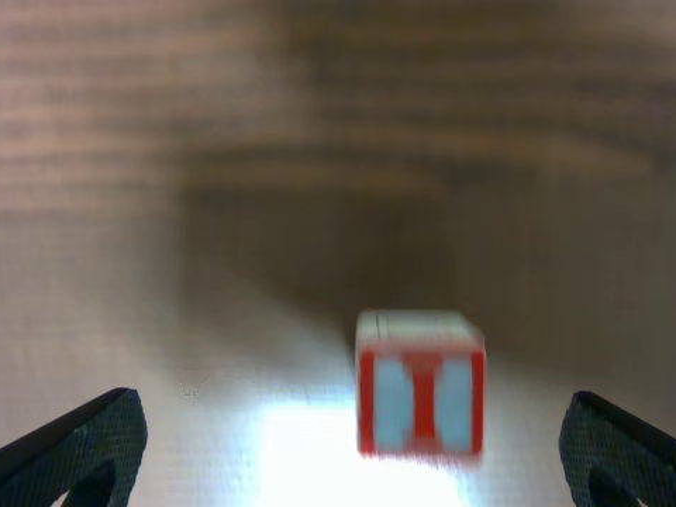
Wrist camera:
### depth from camera for the point at (442, 317)
Answer in a sentence.
From the lens, the point at (442, 317) is about 0.135 m away.

### Give me the direct distance from the point at (442, 317) to the point at (299, 466). Answer in a sentence.
The 3D distance between the point at (442, 317) and the point at (299, 466) comes to 0.063 m.

### What's the distance from my viewpoint to the point at (299, 466)? Answer in a sentence.
Relative to the camera, the point at (299, 466) sits at a depth of 0.139 m.

### What depth does the camera see the point at (464, 97) at? Answer in a sentence.
From the viewpoint of this photo, the point at (464, 97) is 0.133 m away.

### Estimate how far from the lens the point at (571, 124) is. Answer in a sentence.
The z-distance from the camera to the point at (571, 124) is 0.131 m.

### What depth does the camera see the point at (251, 48) at? Answer in a sentence.
Measured from the camera, the point at (251, 48) is 0.137 m away.

### Estimate the distance between the camera and the point at (344, 182). Answer in a sentence.
The distance from the camera to the point at (344, 182) is 0.136 m.

